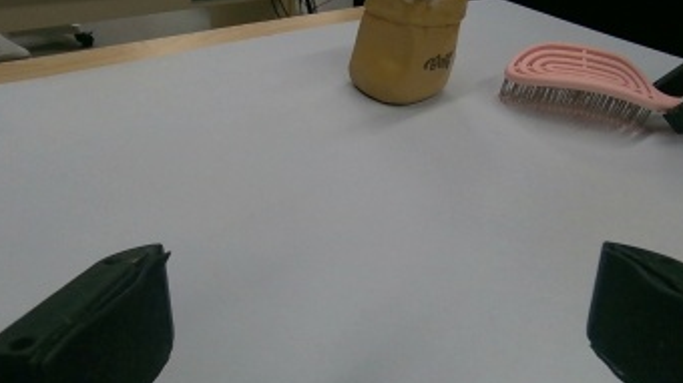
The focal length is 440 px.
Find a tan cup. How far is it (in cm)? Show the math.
Location: (406, 53)
Opposite edges: (359, 32), (454, 54)
Span in pixels = √((454 - 359)² + (54 - 32)²) = 98 px
Actual span ≈ 7.5 cm
Distance from the camera = focal length × actual span / span in pixels = 440 × 7.5 / 98 = 33.7 cm
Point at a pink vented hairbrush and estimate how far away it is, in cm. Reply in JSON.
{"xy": [581, 77], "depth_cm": 34.4}
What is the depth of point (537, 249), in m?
0.23
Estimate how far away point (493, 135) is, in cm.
32.2
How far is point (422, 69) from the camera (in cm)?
32.2
